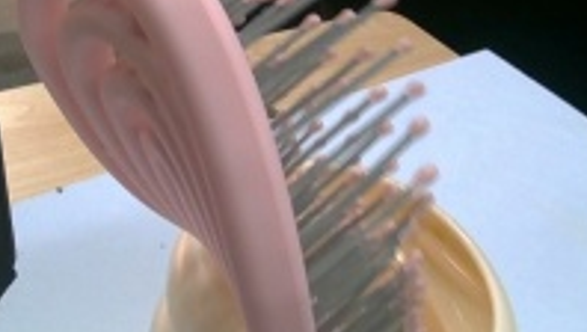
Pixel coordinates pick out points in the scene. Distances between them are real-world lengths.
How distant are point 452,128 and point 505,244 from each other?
103mm

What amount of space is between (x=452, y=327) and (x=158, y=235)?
0.152 meters

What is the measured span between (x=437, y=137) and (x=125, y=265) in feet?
0.774

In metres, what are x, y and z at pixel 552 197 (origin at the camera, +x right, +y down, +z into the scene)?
(0.164, 0.019, 0.420)

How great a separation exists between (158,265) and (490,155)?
9.77 inches

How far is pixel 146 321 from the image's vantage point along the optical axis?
0.862 feet

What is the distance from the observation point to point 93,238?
0.285 m

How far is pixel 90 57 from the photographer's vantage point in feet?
0.312

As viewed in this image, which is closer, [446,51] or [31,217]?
[31,217]

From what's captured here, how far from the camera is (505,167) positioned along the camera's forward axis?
1.408ft

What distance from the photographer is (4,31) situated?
1502mm

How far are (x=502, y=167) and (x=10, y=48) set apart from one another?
133.4 cm

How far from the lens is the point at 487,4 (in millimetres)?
1173

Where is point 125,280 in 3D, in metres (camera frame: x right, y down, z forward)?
(-0.072, 0.049, 0.274)

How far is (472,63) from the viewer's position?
20.76 inches

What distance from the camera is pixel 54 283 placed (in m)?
0.262

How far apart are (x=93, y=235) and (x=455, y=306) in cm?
16.4

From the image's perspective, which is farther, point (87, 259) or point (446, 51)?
point (446, 51)

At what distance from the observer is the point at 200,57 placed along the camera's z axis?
7.0 centimetres

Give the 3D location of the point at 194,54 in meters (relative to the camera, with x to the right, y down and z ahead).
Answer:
(-0.011, -0.012, 0.070)
